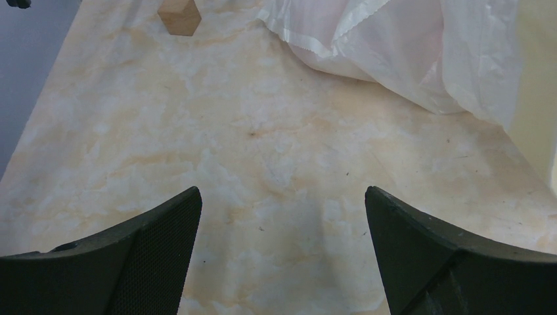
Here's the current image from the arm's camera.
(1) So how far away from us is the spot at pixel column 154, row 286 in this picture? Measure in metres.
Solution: approximately 0.096 metres
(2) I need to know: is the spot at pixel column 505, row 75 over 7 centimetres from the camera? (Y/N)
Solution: Y
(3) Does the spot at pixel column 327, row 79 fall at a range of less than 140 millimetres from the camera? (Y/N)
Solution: N
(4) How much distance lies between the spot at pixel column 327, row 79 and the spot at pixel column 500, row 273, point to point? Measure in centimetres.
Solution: approximately 23.1 centimetres
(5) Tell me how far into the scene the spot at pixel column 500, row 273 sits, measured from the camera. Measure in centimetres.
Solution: approximately 5.6 centimetres
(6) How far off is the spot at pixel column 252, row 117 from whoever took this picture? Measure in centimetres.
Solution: approximately 25.8 centimetres
